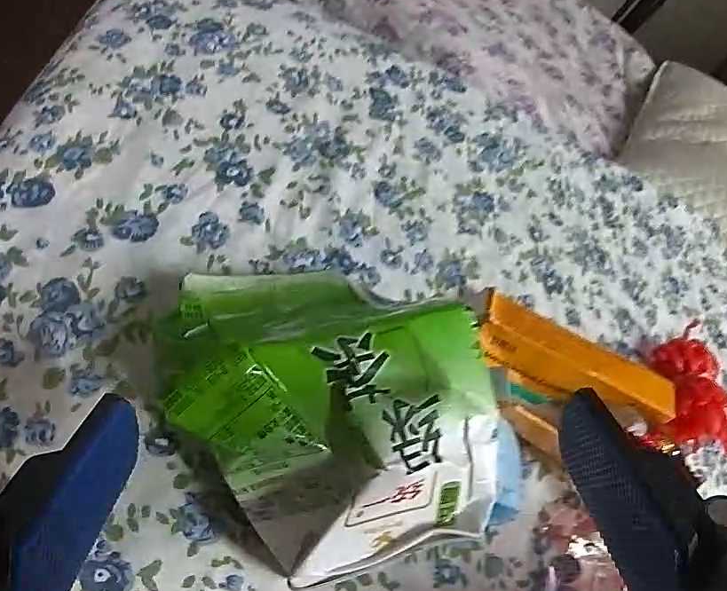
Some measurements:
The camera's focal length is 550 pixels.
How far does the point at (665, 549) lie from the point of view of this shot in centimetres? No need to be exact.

7 cm

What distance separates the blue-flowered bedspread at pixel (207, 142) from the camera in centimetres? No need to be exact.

21 cm

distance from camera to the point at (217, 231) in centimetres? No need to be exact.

20 cm

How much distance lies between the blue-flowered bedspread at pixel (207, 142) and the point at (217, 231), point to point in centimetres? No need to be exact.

4 cm

